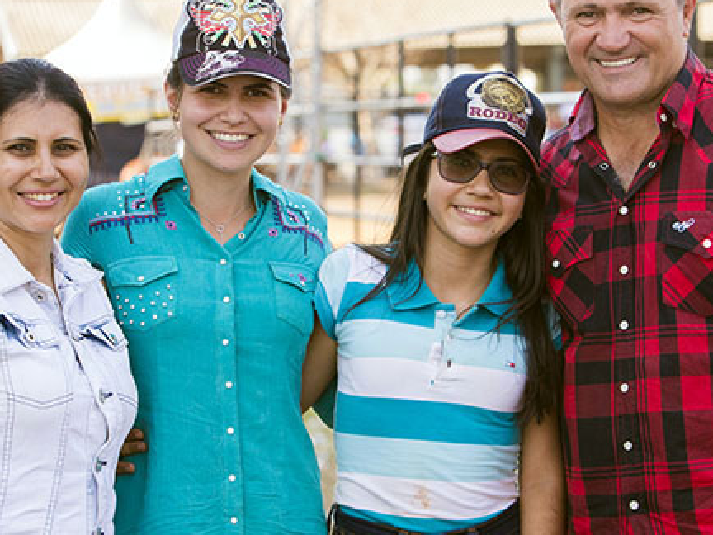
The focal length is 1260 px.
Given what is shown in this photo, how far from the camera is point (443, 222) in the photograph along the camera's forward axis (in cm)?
243

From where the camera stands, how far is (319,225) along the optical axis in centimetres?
270

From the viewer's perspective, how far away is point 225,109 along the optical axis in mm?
2470

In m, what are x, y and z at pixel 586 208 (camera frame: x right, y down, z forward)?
(0.44, -0.11, 2.40)

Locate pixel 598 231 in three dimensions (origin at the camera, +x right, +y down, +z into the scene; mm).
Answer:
(454, -66, 2370)

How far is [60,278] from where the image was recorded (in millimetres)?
2308

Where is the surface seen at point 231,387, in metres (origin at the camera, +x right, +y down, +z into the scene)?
(-0.24, 0.23, 2.41)

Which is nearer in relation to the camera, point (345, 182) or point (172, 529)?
point (172, 529)

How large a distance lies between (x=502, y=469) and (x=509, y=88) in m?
0.73

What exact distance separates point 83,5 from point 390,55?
8.33 metres

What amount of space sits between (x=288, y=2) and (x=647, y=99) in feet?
41.6

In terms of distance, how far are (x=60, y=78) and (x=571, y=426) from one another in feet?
3.74

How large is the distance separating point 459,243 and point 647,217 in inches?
14.0

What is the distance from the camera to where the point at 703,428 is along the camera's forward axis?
88.7 inches

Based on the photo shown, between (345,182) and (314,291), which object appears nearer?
(314,291)

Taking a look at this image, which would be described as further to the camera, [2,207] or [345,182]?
[345,182]

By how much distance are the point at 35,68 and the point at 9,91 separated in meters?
0.08

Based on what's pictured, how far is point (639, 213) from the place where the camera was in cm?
233

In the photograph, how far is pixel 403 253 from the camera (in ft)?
8.10

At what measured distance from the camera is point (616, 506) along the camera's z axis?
2328 millimetres

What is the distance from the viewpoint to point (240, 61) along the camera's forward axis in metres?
2.43
